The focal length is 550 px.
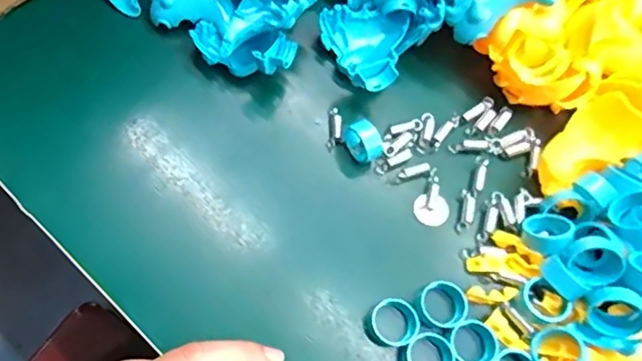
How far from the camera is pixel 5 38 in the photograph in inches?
13.89

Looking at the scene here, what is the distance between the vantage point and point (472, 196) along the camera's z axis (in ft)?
1.168

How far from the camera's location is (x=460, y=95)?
410 mm

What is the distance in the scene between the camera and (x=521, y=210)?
359 mm

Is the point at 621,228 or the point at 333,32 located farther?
the point at 333,32

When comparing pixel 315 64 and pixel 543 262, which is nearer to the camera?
pixel 543 262

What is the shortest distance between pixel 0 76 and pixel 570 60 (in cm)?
37.7

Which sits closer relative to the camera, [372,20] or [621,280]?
[621,280]

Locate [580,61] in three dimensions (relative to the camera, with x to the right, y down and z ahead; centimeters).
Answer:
(14.6, -6.9, 36.1)

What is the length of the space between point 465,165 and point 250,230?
0.142 meters

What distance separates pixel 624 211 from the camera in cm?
34.4

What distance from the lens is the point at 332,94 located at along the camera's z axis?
1.264 feet

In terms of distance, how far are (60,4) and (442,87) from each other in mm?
274

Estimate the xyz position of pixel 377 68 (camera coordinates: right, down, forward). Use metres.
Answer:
(0.032, -0.069, 0.356)

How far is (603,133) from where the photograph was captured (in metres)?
0.365

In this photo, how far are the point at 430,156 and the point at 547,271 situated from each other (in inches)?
3.66

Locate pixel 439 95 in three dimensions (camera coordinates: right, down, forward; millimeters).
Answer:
(77, -58, 407)

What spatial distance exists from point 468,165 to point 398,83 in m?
0.075

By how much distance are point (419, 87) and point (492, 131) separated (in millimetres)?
58

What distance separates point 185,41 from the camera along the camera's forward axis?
0.361 meters

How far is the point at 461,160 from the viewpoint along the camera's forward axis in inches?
14.56
